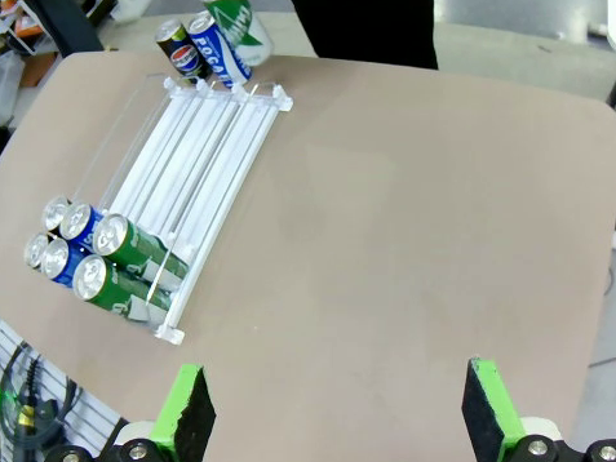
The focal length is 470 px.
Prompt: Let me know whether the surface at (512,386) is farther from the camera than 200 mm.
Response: yes

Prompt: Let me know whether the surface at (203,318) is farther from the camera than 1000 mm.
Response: no

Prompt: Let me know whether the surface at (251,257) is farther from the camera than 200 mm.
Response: yes

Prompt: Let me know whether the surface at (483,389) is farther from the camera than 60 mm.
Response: yes

